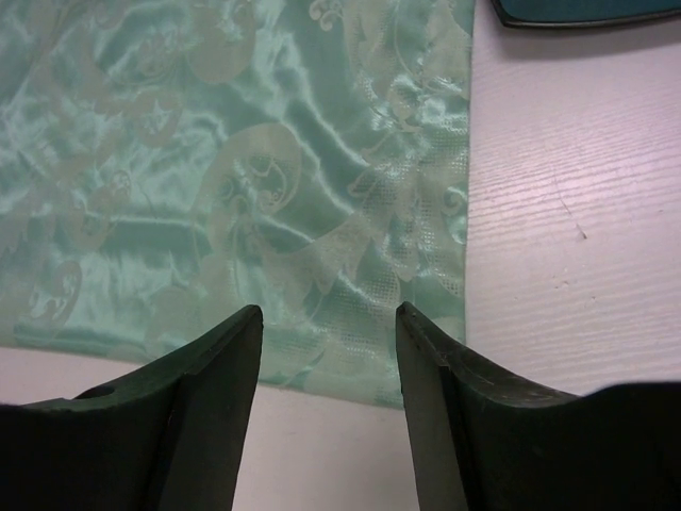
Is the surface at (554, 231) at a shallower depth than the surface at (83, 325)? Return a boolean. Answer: True
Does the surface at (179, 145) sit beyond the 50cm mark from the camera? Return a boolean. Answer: False
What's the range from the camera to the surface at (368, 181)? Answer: 26.6cm or so.
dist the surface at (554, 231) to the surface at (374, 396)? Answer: Looks like 13.5cm.
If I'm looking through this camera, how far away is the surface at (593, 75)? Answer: Roughly 23.1cm from the viewpoint.
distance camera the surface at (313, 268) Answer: Its depth is about 27.1cm.
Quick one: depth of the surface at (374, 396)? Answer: Roughly 23.8cm from the viewpoint.
